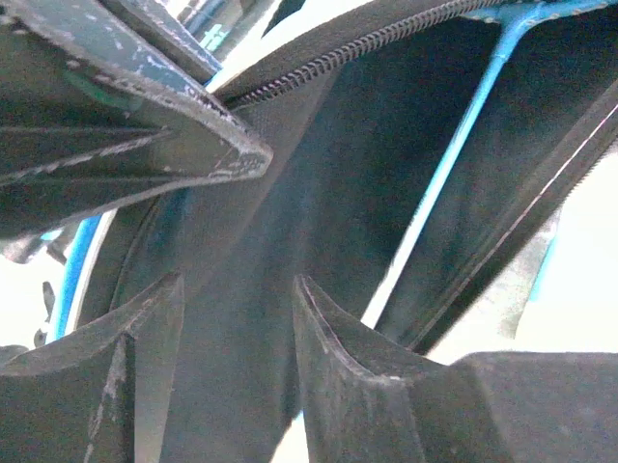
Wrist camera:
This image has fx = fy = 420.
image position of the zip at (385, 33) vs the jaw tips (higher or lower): higher
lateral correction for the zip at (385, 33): right
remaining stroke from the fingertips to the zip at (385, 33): 1.7 centimetres
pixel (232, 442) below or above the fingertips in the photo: below
